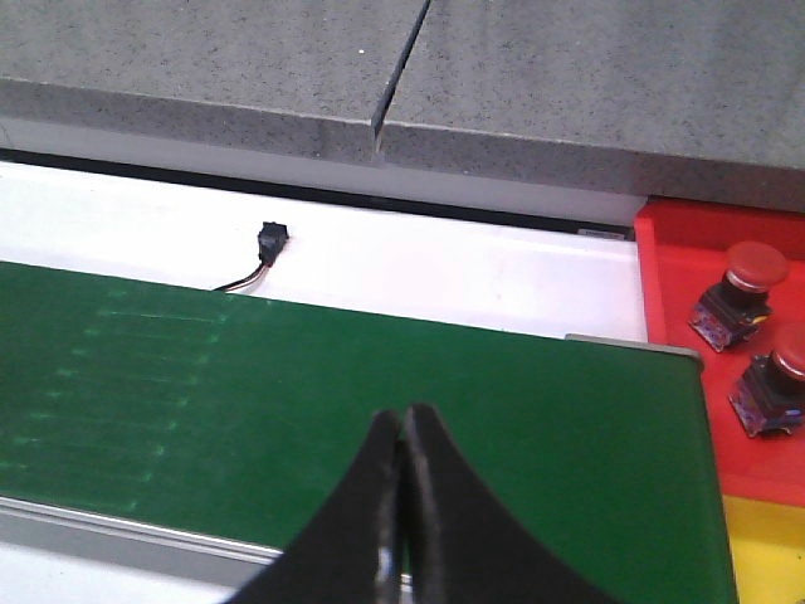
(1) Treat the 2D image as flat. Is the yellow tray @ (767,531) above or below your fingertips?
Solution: Below.
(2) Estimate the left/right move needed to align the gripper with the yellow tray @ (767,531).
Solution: 20.4 cm to the right.
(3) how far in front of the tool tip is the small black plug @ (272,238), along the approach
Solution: 40.1 cm.
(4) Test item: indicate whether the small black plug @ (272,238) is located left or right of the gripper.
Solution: Left.
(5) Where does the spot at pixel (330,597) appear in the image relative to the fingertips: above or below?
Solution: Below.
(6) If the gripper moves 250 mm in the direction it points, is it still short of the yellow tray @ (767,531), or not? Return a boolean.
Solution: False
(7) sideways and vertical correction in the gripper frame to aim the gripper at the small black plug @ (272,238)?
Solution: 11.2 cm to the left, 7.3 cm down.
